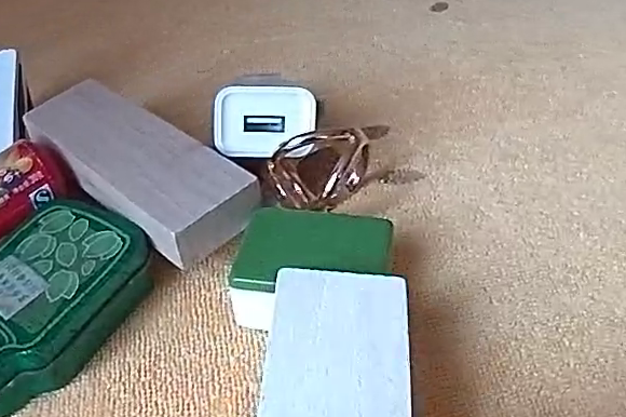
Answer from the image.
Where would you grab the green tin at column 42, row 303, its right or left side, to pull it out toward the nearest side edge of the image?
Left.
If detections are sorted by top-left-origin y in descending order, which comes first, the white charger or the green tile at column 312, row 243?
The green tile.
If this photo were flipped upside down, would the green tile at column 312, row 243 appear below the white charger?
No.
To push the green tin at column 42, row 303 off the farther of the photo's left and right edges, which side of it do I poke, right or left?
Left.
